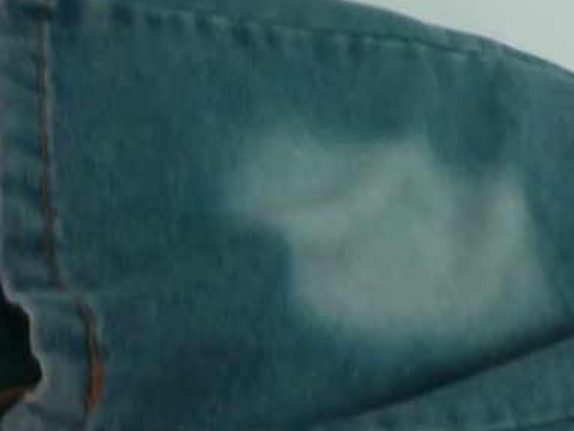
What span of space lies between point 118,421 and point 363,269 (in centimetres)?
12.5

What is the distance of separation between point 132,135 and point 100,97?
0.015m

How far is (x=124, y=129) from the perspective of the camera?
0.941 feet

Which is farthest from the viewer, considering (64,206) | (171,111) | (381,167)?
(381,167)

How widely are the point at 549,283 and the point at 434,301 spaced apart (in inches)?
3.16

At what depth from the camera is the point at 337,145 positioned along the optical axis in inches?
13.67

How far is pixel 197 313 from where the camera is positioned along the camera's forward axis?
23.4cm

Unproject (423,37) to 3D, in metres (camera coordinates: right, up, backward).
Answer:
(0.062, 0.081, -0.415)

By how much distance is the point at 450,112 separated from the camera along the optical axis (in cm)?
40.5

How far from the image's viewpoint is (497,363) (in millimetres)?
341

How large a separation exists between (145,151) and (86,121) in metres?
0.021

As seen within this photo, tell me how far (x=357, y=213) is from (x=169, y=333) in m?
0.118

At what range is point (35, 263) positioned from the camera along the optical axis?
241 millimetres

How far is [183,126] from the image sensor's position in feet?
0.995

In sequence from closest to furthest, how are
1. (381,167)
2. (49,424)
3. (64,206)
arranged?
1. (49,424)
2. (64,206)
3. (381,167)

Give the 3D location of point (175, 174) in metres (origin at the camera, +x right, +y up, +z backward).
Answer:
(-0.035, 0.013, -0.291)

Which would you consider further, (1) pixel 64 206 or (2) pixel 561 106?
(2) pixel 561 106

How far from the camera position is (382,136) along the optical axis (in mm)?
367

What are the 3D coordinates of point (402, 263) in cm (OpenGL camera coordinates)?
(4.2, -1.8, -33.4)

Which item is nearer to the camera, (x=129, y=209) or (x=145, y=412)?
(x=145, y=412)

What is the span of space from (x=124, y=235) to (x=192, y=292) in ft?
0.125

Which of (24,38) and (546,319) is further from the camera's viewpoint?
(546,319)

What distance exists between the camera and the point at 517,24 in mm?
513
